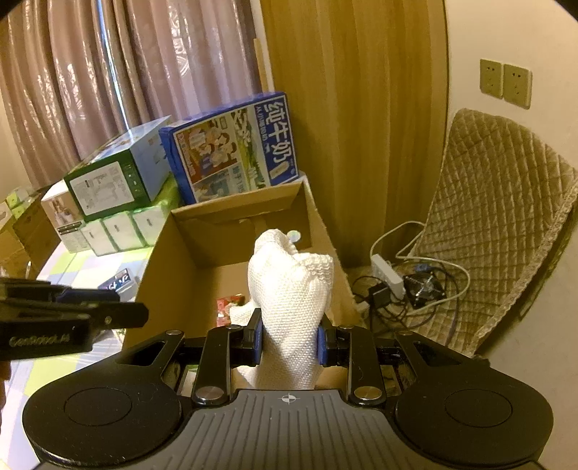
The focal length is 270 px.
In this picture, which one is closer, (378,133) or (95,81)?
(378,133)

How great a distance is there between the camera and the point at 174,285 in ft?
1.178

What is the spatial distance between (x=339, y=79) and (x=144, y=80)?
1.181m

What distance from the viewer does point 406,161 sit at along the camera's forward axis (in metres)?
0.747

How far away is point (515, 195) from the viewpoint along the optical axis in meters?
0.405

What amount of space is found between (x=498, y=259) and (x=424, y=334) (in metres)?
0.300

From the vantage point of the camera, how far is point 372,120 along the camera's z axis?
0.654 m

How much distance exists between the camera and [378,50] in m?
0.528

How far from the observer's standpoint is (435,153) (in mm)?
733

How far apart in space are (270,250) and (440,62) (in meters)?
0.797

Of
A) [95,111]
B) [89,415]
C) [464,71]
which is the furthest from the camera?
[95,111]

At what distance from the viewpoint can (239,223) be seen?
418 millimetres

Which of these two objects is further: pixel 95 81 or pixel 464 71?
pixel 95 81

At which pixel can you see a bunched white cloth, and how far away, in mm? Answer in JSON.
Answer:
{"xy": [289, 285], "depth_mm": 121}

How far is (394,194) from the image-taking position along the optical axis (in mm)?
815

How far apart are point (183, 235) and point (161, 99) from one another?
1.257m

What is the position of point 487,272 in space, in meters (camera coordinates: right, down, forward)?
(0.472, 0.051, 0.516)

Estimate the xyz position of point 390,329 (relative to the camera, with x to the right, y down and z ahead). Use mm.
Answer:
(285, 220, 698)
